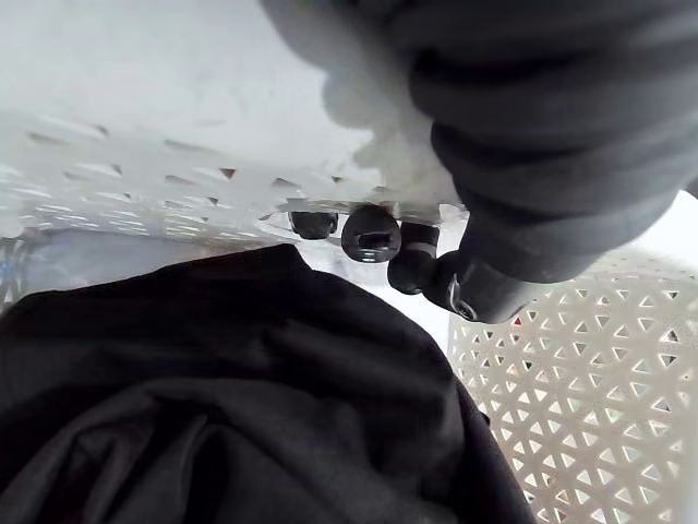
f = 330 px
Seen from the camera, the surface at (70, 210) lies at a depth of 12.9 cm.
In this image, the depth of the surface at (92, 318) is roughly 11.2 cm.
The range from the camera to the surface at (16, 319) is 11.1 cm.
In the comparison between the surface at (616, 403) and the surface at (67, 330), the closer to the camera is the surface at (67, 330).
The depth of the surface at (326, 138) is 6.6 cm.
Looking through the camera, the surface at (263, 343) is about 11.1 cm away.
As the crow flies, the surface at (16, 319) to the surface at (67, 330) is 2.1 cm.
